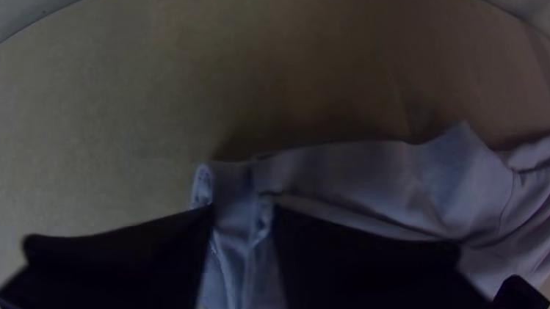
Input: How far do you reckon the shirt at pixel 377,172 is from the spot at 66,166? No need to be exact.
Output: approx 18cm
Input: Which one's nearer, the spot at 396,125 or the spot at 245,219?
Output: The nearer one is the spot at 245,219.
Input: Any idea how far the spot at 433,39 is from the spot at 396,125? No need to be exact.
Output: Looks like 10cm.
